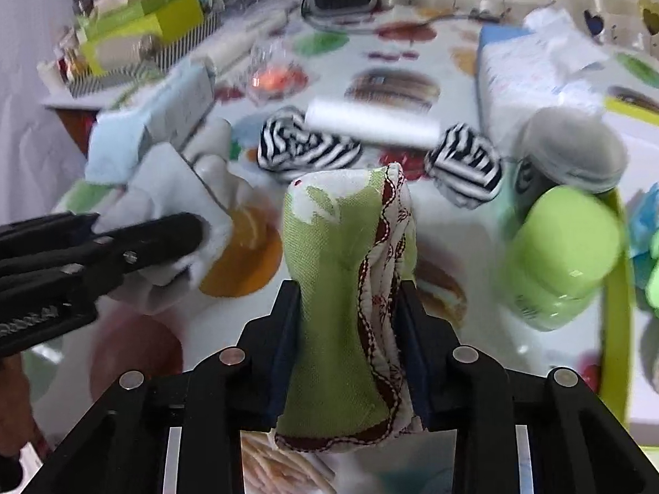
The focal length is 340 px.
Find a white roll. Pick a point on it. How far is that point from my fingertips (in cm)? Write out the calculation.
Where the fingertips would meet: pixel (346, 299), depth: about 12.9 cm
White roll: pixel (366, 122), depth: about 24.1 cm
Ahead = object depth - fingertip depth = 24.1 - 12.9 = 11.2 cm
Right of the fingertips: about 1.5 cm
Down from the fingertips: about -9.6 cm
Distance = sqrt(ahead^2 + right^2 + down^2) = sqrt(11.2^2 + 1.5^2 + (-9.6)^2) = 14.8 cm
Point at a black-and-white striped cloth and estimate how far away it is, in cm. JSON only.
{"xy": [464, 167], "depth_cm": 20.9}
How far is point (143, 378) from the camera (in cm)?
6.3
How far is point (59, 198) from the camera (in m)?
0.852
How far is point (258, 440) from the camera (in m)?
0.137
